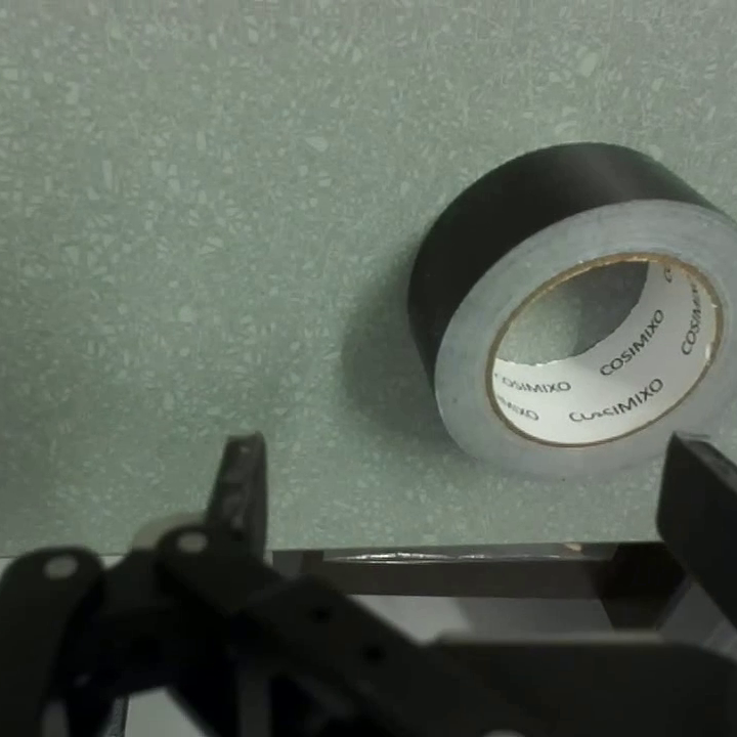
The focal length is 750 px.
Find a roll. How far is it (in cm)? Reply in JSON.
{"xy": [582, 208], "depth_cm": 22.5}
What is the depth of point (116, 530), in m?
0.36
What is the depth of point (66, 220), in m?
0.27
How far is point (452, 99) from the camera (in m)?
0.25
